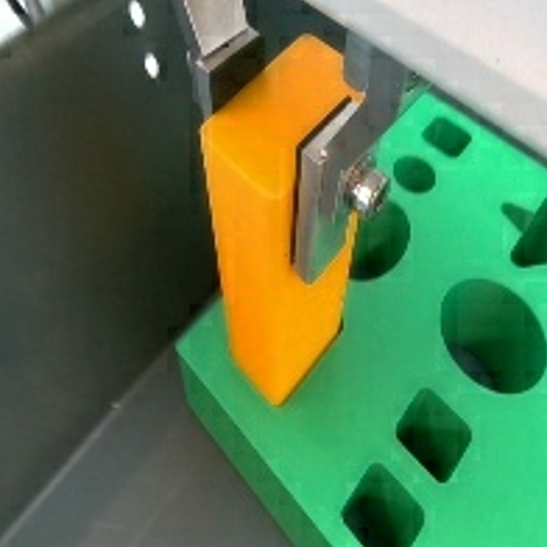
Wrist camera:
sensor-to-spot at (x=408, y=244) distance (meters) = 0.256
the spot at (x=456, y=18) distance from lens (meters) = 0.072
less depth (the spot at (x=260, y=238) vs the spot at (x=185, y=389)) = spot at (x=260, y=238)
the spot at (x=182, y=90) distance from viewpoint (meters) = 0.236
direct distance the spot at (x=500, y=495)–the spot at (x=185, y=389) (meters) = 0.168
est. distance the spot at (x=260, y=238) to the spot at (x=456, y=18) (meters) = 0.065
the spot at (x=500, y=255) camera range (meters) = 0.254
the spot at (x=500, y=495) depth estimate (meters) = 0.174
